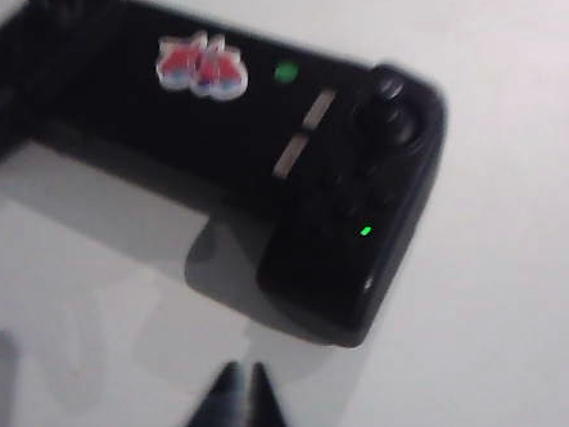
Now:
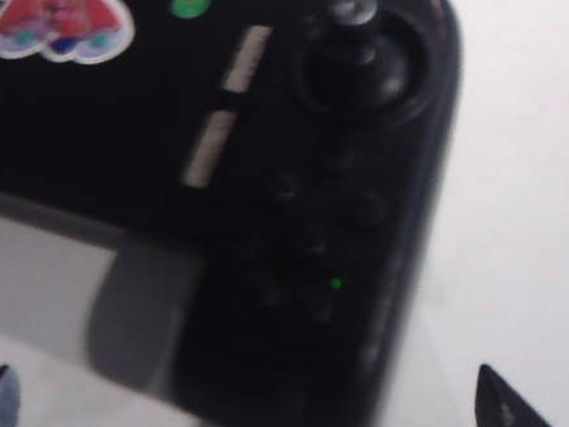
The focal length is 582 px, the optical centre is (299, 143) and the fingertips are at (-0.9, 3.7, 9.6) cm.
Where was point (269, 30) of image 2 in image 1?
[333, 96]
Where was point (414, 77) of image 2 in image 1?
[417, 131]
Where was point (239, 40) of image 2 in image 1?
[314, 99]
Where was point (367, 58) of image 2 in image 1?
[392, 117]
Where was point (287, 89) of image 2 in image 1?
[341, 129]
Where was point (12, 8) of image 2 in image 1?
[172, 59]
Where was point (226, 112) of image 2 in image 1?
[302, 138]
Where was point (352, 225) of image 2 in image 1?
[373, 202]
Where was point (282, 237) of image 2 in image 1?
[332, 203]
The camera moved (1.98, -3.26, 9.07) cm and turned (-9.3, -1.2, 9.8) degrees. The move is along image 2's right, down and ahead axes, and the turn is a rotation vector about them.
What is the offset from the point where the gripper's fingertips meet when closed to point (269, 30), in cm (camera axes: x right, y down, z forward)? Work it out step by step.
Match in image 1: (333, 96)
Lens distortion: small
Without the rotation = (333, 96) rotated by (9.3, 1.2, -9.8) degrees = (329, -7)
Parallax in x = 329 - 269 = 60 px
Pixels from centre = 329 - 299 = 30 px
Depth = (focal length * move right - pixels from centre * move ahead) / parallax = (582 * 1.98 - 30 * 9.07) / 60 = (1152.36 - 272.1) / 60 = 880.26 / 60 = 14.7 cm
Right of the camera = (x - centre x) * depth / focal length = (269 - 299) * 14.7 / 582 = -0.8 cm
Down from the camera = (y - centre y) * depth / focal length = (30 - 143) * 14.7 / 582 = -2.9 cm
Offset = (right, down, depth) - fingertips = (-0.8, -2.9, 14.7) - (-0.9, 3.7, 9.6) = (0.1, -6.6, 5.1) cm
Would closing now pinch that exact spot? no
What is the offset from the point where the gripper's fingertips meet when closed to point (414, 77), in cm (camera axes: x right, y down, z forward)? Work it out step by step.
Match in image 1: (417, 131)
Lens distortion: small
Without the rotation = (417, 131) rotated by (9.3, 1.2, -9.8) degrees = (420, 14)
Parallax in y = 14 - 77 = -63 px
Pixels from centre = 14 - 143 = -129 px
Depth = (focal length * move down - pixels from centre * move ahead) / parallax = (582 * (-3.26) - (-129) * 9.07) / (-63) = (-1897.32 - (-1170.03)) / (-63) = -727.29 / (-63) = 11.5 cm
Right of the camera = (x - centre x) * depth / focal length = (414 - 299) * 11.5 / 582 = 2.3 cm
Down from the camera = (y - centre y) * depth / focal length = (77 - 143) * 11.5 / 582 = -1.3 cm
Offset = (right, down, depth) - fingertips = (2.3, -1.3, 11.5) - (-0.9, 3.7, 9.6) = (3.2, -5.0, 1.9) cm
Would closing now pinch that exact spot? no
